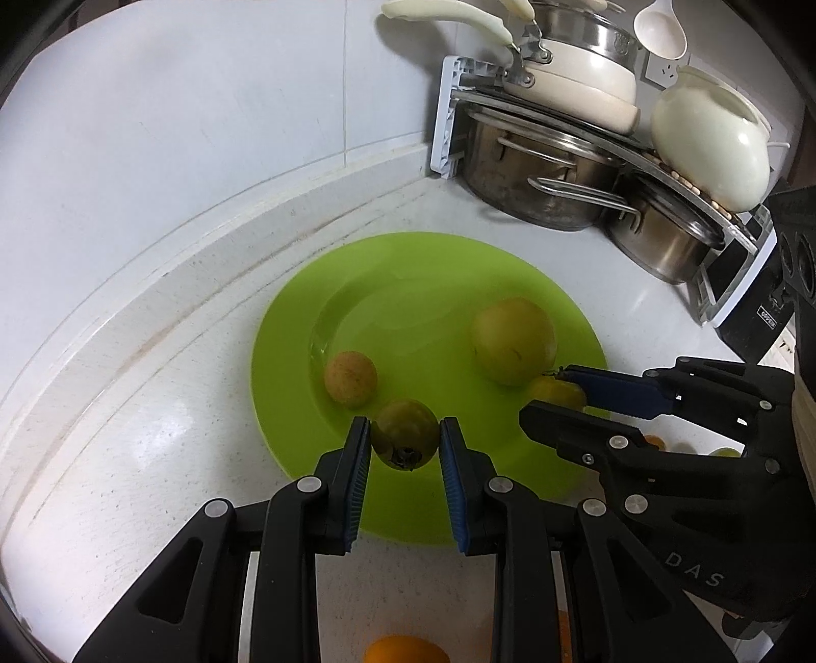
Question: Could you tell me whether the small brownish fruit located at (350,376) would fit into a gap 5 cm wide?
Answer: yes

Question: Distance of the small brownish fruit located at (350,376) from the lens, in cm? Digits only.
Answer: 15.3

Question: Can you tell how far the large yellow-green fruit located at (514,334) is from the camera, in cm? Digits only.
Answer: 15.2

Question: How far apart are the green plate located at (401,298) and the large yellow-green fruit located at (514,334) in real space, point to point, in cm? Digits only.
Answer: 9.3

